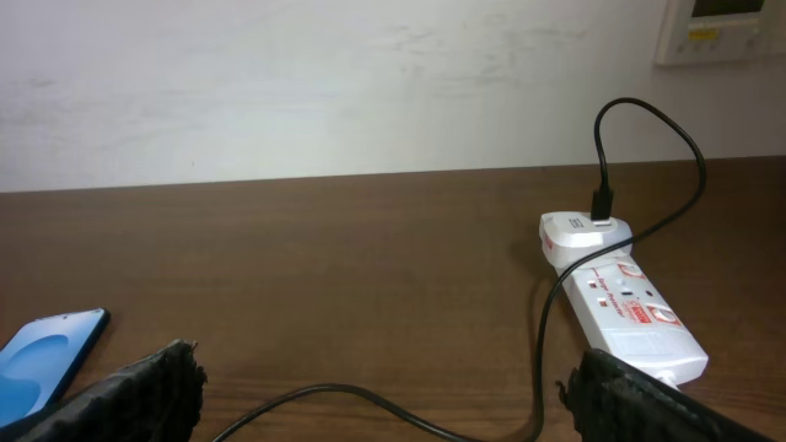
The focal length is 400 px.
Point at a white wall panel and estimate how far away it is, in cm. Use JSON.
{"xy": [725, 30], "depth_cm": 49.7}
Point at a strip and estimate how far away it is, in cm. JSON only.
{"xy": [630, 306], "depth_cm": 30.5}
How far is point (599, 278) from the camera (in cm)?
33.6
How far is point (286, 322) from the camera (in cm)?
35.9
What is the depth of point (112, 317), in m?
0.380
